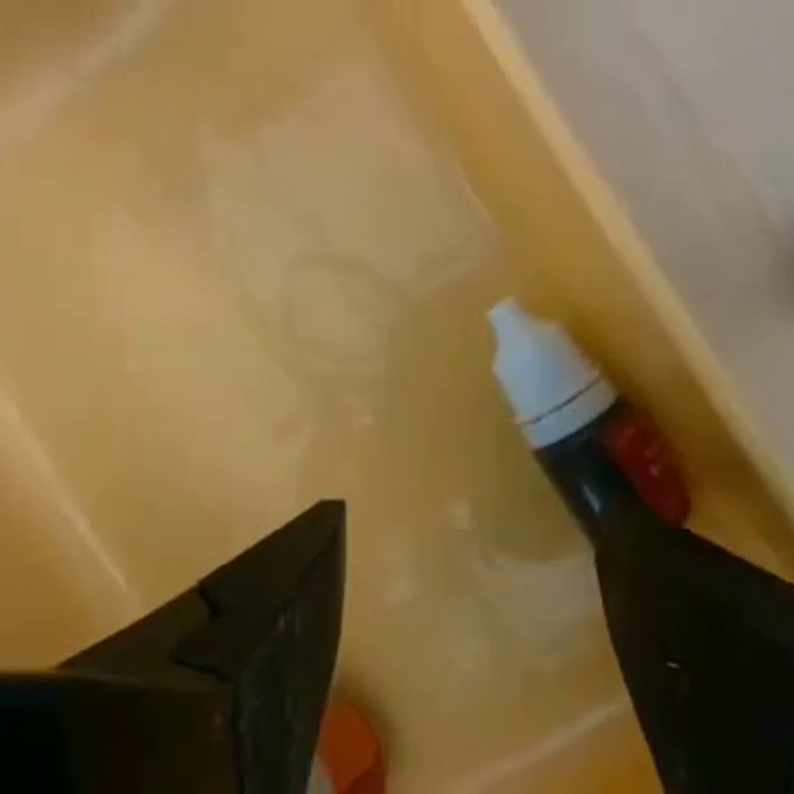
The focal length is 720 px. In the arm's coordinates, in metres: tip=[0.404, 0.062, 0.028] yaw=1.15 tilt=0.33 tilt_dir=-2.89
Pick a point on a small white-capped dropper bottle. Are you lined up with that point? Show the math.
Small white-capped dropper bottle: at (561, 431)
Going straight down, the gripper lands at: (498, 492)
Error right in the picture ~ 0.011 m
Error up in the picture ~ 0.014 m
Picture right, in the arm's axes = (cos(yaw), sin(yaw)) = (cos(1.15), sin(1.15)) = (0.408, 0.913)
Picture up, in the arm's axes = (-sin(yaw), cos(yaw)) = (-0.913, 0.408)
Move = error right * picture right + error up * picture up = 0.011 * (0.408, 0.913) + 0.014 * (-0.913, 0.408) = (-0.008, 0.016) m
Goal = tip + move = (0.404, 0.062) + (-0.008, 0.016) = (0.396, 0.078) m
Distance to move = sqrt((-0.008)**2 + 0.016**2) = 0.018 m
Lined up (within 0.02 m)? 0.018 < 0.02, so yes
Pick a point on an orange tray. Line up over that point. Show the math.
Orange tray: at (80, 331)
Going straight down, the gripper lands at: (498, 492)
Error right in the picture ~ -0.086 m
Error up in the picture ~ 0.031 m
Picture right, in the arm's axes = (cos(yaw), sin(yaw)) = (cos(1.15), sin(1.15)) = (0.408, 0.913)
Picture up, in the arm's axes = (-sin(yaw), cos(yaw)) = (-0.913, 0.408)
Move = error right * picture right + error up * picture up = -0.086 * (0.408, 0.913) + 0.031 * (-0.913, 0.408) = (-0.063, -0.066) m
Goal = tip + move = (0.404, 0.062) + (-0.063, -0.066) = (0.341, -0.004) m
Distance to move = sqrt((-0.063)**2 + (-0.066)**2) = 0.091 m
Lined up before the move (within 0.02 m)? 0.091 >= 0.02, so no
